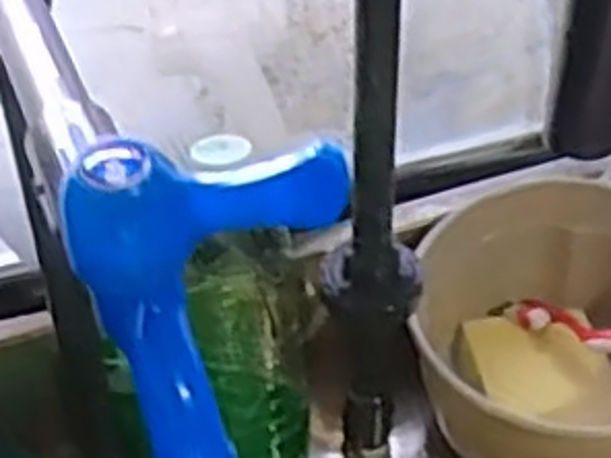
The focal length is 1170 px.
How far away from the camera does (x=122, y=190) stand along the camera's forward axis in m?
0.26

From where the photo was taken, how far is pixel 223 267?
612mm

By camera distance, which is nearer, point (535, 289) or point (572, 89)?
point (572, 89)

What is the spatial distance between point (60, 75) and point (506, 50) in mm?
528

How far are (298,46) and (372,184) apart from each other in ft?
0.76

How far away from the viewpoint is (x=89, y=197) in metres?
0.26

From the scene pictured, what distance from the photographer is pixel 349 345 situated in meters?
0.65

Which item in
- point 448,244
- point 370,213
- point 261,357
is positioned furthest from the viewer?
point 448,244

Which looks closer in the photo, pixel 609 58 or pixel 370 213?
pixel 609 58

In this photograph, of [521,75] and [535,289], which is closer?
[535,289]

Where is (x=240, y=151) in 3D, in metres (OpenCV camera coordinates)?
(-0.033, -0.039, 0.587)

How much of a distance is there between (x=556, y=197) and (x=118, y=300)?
0.47 m

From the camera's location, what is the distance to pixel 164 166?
266 mm

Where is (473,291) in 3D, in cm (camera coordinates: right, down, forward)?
(10.6, 4.0, 74.5)

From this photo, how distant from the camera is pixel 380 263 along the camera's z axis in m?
0.58

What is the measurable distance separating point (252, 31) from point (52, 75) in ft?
1.24

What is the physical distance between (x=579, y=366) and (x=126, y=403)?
0.869 feet

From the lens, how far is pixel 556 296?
733 millimetres

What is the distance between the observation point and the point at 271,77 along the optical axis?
0.76 meters

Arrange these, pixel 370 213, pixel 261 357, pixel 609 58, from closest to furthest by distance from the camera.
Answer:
1. pixel 609 58
2. pixel 370 213
3. pixel 261 357

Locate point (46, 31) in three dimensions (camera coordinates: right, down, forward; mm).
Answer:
(-85, -64, 381)

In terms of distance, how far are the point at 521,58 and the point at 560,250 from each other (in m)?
0.18

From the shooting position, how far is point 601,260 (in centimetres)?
71.3
